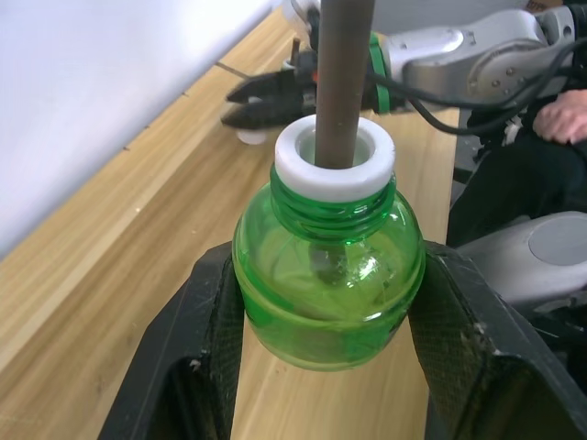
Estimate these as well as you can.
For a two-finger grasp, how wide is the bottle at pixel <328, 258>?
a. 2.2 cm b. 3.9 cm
b
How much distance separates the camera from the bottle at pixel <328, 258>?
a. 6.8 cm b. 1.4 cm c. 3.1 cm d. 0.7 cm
a
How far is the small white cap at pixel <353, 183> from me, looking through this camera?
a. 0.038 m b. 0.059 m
b
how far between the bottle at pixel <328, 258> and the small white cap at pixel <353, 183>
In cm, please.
1.6 cm
